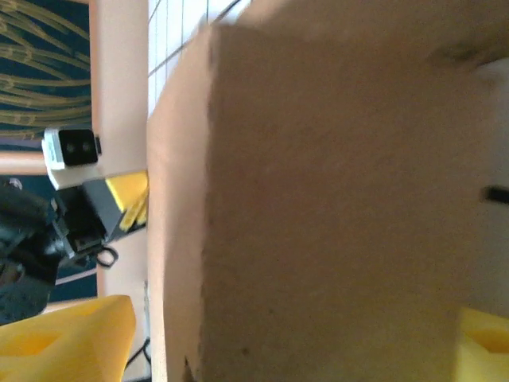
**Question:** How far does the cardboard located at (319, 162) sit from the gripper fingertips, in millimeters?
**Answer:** 53 mm

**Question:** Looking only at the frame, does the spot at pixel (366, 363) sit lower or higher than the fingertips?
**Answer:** lower

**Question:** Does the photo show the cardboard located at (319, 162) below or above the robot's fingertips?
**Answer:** above

